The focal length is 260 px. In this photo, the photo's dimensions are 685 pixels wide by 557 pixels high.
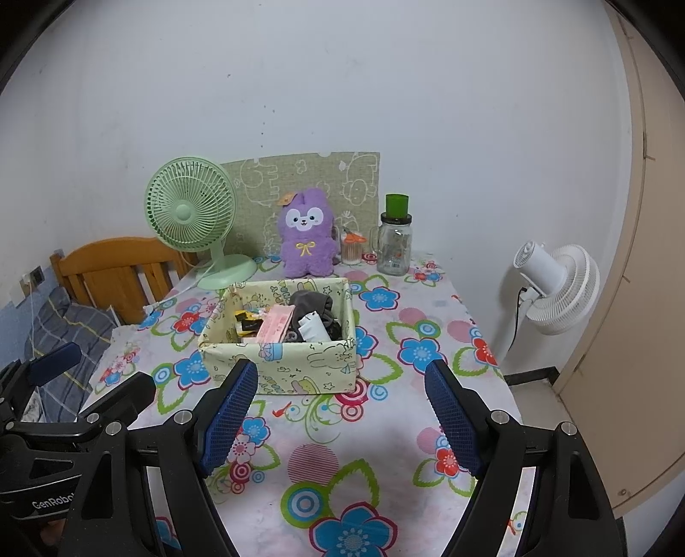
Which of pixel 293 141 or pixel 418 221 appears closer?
pixel 293 141

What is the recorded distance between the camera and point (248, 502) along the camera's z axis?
0.681 feet

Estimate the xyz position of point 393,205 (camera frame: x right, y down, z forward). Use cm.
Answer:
(11.6, -19.4, 55.0)

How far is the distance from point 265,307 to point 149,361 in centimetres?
25.8

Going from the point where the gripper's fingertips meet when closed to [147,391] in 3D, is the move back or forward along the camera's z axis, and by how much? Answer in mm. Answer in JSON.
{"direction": "back", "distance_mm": 24}

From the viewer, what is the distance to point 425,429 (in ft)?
0.939

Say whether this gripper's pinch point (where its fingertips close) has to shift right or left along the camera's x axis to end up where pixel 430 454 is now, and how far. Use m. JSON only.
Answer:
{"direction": "right", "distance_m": 0.105}

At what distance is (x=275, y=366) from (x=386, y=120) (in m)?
0.614

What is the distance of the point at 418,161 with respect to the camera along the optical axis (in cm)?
60.8

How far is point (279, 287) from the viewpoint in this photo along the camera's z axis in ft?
1.366

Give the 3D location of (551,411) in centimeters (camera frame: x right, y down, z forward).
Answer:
(108.6, 60.8, 93.0)

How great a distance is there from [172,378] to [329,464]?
0.290 m

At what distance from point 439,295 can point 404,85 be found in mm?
533

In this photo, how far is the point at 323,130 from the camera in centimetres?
57.2

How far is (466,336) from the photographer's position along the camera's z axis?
42.8 centimetres

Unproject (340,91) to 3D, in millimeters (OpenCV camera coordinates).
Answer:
(-1, -501, 516)

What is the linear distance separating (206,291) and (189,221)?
0.191 metres

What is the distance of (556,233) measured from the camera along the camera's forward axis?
2.220 ft

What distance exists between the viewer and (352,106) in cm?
53.6

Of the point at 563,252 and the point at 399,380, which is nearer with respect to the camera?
the point at 399,380

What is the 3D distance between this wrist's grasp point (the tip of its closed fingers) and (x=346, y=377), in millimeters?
203

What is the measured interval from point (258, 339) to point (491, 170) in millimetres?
728

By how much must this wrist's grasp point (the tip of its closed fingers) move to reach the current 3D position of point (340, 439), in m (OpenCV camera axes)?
(-0.001, 0.140, 0.155)

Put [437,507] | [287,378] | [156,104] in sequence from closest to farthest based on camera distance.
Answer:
1. [437,507]
2. [287,378]
3. [156,104]

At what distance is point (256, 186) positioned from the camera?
648 millimetres

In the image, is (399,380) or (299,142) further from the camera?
(299,142)

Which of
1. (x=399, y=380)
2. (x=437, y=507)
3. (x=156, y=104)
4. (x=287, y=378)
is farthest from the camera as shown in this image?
(x=156, y=104)
